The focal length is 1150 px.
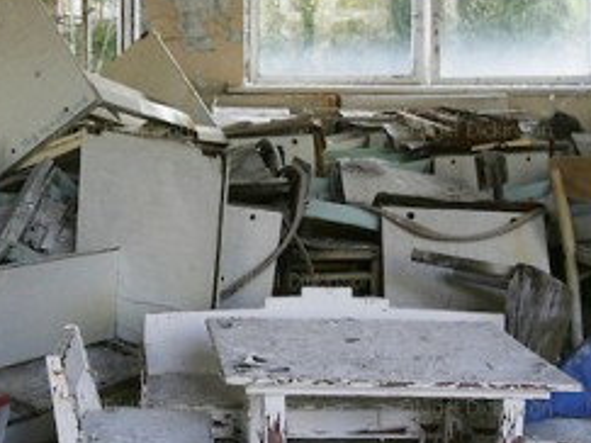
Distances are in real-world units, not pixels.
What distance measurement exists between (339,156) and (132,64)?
1115 millimetres

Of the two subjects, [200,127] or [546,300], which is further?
[200,127]

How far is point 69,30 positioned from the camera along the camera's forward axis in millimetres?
8532

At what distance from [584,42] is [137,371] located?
5969 mm

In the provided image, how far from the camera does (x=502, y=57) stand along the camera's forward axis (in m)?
8.86

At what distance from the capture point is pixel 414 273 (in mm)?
4400

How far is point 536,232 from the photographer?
4.37 metres

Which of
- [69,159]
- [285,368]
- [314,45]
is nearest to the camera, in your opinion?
[285,368]

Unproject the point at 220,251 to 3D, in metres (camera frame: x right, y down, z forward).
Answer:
(-0.28, 0.11, 4.30)

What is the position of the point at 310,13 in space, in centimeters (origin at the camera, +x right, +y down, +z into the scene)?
(11, -158, 875)

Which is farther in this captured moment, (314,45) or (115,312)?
(314,45)

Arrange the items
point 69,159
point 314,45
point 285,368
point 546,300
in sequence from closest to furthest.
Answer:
point 285,368 < point 546,300 < point 69,159 < point 314,45

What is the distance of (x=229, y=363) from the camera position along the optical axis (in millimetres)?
2768

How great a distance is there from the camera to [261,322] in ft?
10.6

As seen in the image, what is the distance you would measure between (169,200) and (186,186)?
0.08 meters

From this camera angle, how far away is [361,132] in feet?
19.9

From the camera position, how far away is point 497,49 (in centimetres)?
885

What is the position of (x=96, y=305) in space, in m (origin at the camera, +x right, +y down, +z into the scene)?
(-0.73, 0.31, 4.19)

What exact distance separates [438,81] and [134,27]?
2.32m

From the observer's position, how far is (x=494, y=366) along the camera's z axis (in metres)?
2.89

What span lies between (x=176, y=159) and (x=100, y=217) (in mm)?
365

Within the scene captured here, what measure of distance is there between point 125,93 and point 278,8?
14.0 feet
